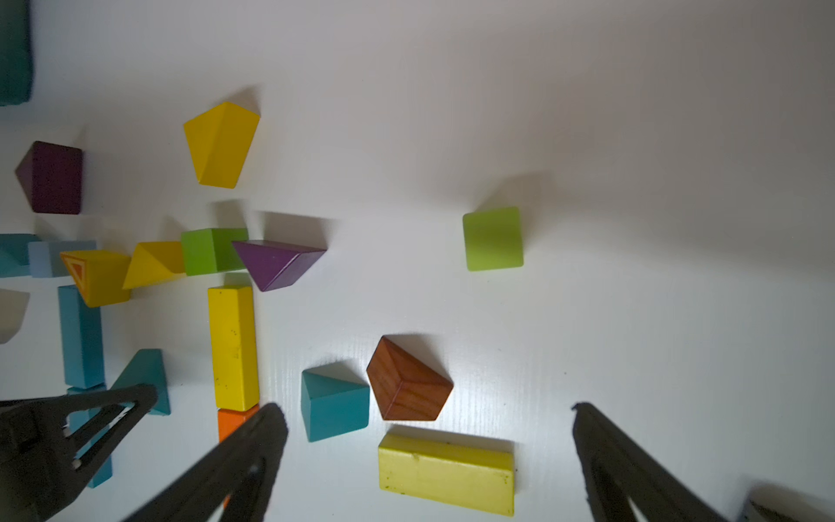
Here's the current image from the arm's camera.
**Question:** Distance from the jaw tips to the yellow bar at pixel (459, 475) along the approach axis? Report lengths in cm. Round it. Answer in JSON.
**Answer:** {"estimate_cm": 5}

